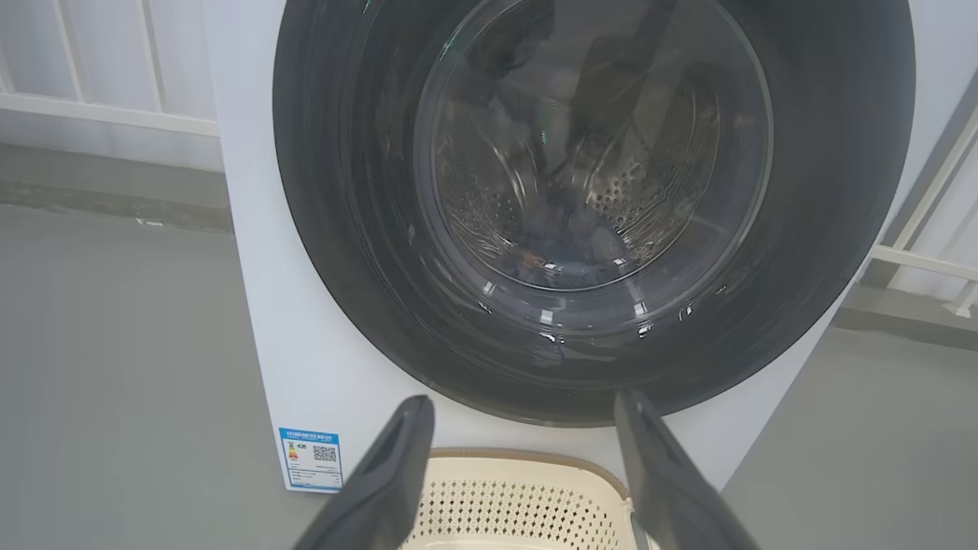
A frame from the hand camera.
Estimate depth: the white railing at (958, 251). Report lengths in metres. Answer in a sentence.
The camera is separated from the white railing at (958, 251) by 1.397 metres.
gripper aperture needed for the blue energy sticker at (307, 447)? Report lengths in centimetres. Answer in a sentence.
The true width of the blue energy sticker at (307, 447) is 6.6 centimetres.
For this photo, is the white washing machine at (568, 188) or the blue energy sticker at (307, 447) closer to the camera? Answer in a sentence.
The nearer to the camera, of the white washing machine at (568, 188) and the blue energy sticker at (307, 447), is the white washing machine.
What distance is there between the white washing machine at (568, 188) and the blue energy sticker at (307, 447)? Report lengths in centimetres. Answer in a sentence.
From the white washing machine at (568, 188) to the blue energy sticker at (307, 447) it is 41.4 centimetres.
